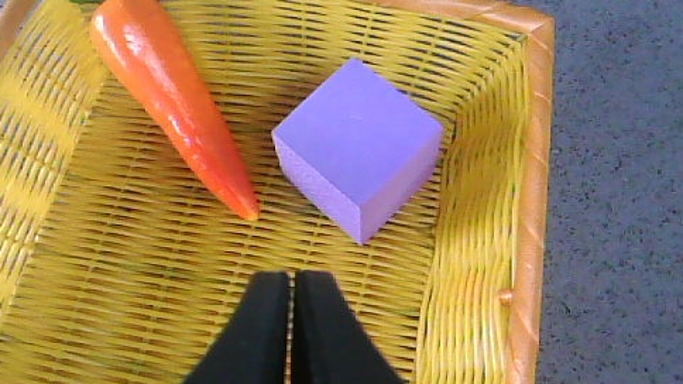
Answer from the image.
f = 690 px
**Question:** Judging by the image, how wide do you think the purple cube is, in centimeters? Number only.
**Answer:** 7.6

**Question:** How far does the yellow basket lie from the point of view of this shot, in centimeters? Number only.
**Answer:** 37.8

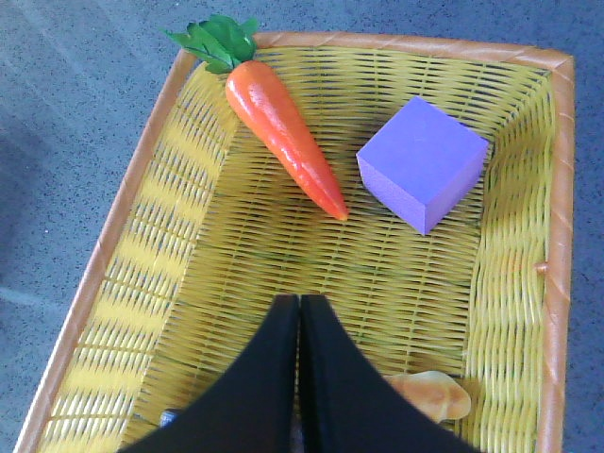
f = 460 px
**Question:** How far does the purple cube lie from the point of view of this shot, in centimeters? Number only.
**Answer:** 30.0

